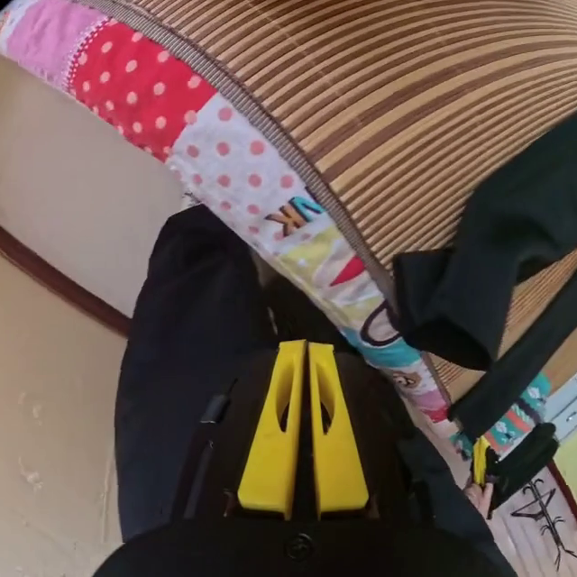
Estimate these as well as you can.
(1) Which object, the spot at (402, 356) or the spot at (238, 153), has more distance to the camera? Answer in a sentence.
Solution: Between the spot at (402, 356) and the spot at (238, 153), the greater distance from the camera belongs to the spot at (402, 356).
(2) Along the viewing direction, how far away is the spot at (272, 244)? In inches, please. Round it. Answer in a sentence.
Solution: The z-distance from the camera to the spot at (272, 244) is 8 in.
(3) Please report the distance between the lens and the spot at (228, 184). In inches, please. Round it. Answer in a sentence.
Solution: From where the picture was taken, the spot at (228, 184) is about 7 in away.
